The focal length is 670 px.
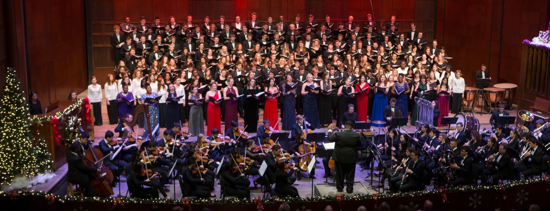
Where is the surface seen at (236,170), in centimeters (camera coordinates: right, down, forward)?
(-60, 104, 1059)

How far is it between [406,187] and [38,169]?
595 centimetres

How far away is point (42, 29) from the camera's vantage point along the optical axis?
50.7ft

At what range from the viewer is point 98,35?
19265mm

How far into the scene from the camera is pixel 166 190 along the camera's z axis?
11232mm

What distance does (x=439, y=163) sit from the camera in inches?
429

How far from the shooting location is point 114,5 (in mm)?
19330

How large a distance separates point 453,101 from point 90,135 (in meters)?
8.57

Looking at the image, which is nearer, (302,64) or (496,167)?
(496,167)

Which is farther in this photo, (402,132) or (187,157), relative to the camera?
(402,132)

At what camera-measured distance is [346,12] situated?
2084 cm

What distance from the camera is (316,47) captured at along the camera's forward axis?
17379mm

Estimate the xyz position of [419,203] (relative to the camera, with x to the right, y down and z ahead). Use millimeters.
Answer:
(2163, 1462, 9937)

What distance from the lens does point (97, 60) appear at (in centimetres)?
1937

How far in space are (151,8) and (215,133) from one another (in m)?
8.93

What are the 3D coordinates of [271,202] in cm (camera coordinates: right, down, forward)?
(-6, 139, 961)

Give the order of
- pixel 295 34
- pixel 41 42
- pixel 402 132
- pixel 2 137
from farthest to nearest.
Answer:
pixel 295 34
pixel 41 42
pixel 402 132
pixel 2 137

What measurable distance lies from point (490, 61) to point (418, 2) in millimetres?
3303

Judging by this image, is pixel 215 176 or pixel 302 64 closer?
pixel 215 176

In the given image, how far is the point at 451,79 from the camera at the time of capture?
15.9 metres

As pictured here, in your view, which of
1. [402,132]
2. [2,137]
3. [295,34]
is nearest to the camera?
[2,137]

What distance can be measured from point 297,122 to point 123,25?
7.93 metres

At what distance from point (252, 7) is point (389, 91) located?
673cm
